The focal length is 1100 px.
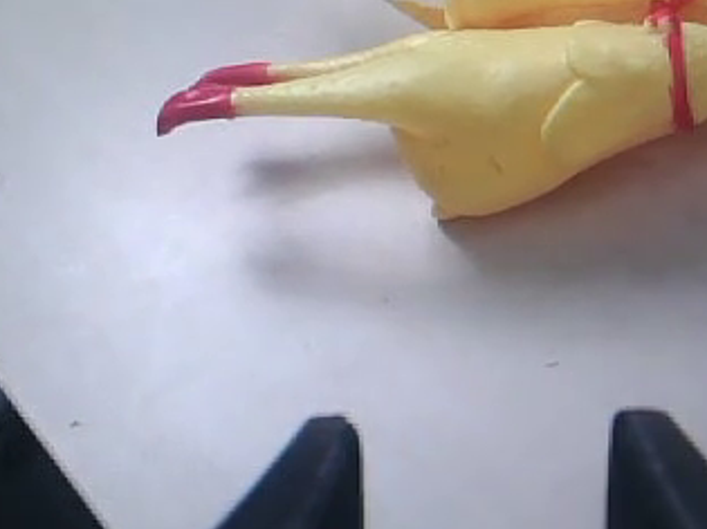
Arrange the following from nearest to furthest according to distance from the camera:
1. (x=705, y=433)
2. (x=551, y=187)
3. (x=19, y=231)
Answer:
(x=705, y=433), (x=551, y=187), (x=19, y=231)

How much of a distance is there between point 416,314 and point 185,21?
0.785 ft

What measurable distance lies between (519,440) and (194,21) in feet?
1.010

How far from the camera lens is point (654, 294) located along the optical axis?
1.431 ft

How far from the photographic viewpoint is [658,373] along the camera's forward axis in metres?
0.416

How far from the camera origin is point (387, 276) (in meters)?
0.474

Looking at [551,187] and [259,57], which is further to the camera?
[259,57]

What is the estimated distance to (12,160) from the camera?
0.571 m

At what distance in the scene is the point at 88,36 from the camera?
0.613 m

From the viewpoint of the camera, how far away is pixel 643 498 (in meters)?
0.096

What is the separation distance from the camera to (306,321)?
470mm

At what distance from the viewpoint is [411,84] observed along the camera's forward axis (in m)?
0.420

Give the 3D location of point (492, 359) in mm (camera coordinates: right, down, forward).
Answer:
(55, 38, 438)

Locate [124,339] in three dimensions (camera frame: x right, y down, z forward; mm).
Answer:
(-96, 31, 489)

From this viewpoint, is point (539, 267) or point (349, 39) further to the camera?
point (349, 39)

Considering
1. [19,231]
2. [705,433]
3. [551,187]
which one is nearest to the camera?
[705,433]

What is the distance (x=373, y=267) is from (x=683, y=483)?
381mm

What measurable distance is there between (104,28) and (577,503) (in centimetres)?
37.4

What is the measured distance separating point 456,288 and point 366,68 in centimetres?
9.9

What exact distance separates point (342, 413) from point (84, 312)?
0.438 ft

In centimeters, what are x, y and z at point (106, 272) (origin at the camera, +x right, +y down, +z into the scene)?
(-10.9, 0.3, 51.3)

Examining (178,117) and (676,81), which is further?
(178,117)

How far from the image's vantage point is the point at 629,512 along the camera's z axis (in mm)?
103
